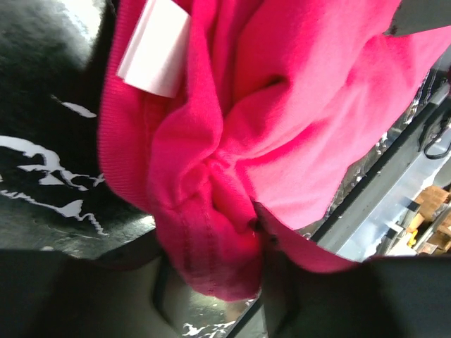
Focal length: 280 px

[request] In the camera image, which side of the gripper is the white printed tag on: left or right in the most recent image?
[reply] Left.
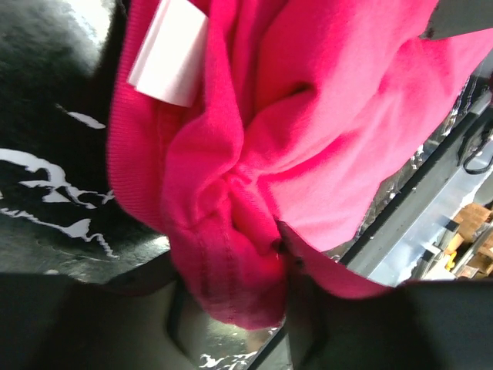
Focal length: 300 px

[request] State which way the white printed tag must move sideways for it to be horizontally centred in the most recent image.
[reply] Right.
